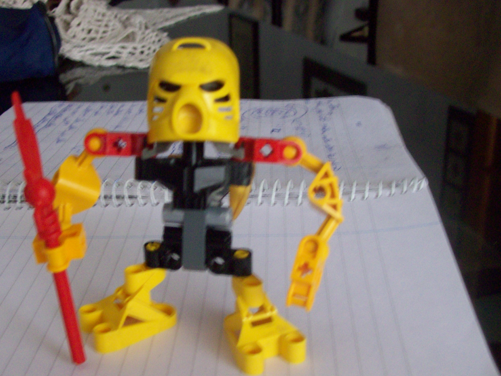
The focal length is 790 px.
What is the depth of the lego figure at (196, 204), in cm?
26.2
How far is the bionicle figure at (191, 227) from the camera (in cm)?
26.2
